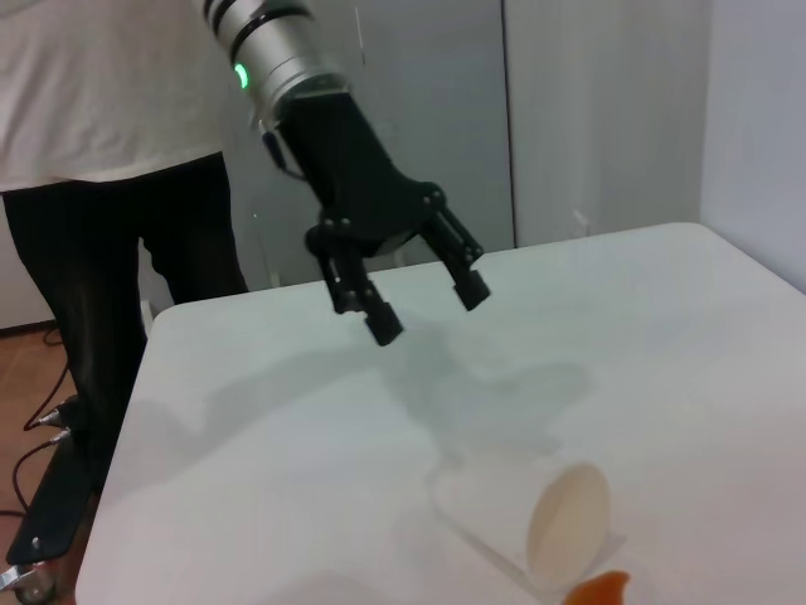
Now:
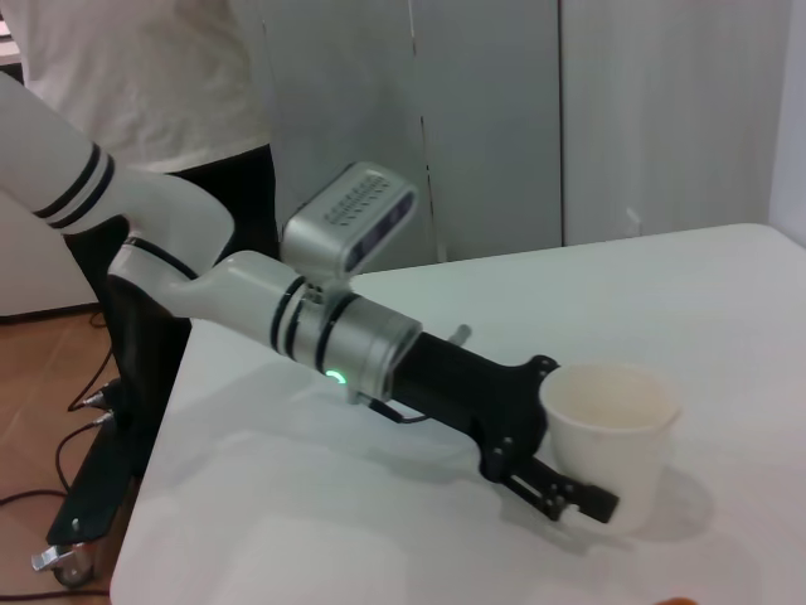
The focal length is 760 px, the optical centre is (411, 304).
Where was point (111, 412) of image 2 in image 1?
[68, 430]
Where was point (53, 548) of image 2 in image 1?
[13, 568]
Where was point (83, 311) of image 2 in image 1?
[37, 329]
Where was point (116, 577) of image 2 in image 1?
[83, 576]
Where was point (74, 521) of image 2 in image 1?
[34, 539]
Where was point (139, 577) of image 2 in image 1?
[105, 574]
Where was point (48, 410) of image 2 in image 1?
[3, 430]
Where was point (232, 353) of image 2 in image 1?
[190, 359]
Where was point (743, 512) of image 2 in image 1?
[675, 485]
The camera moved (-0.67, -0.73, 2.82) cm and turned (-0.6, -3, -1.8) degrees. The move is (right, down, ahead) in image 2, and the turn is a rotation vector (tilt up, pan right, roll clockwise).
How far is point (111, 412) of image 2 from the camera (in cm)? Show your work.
Same point in image 1: (68, 430)
Lens distortion: small
Without the rotation = (68, 430) rotated by (0.6, 3, 1.8) degrees = (112, 409)
Shift in y = 409 - 412 = -3 px, too small to triangulate
Depth by eye ≈ 182.7 cm
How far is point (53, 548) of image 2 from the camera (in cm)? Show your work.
Same point in image 1: (13, 568)
Lens distortion: small
Without the rotation = (13, 568) rotated by (0.6, 3, 1.8) degrees = (56, 541)
Shift in y = 541 - 548 = -7 px, too small to triangulate
Depth by eye ≈ 152.3 cm
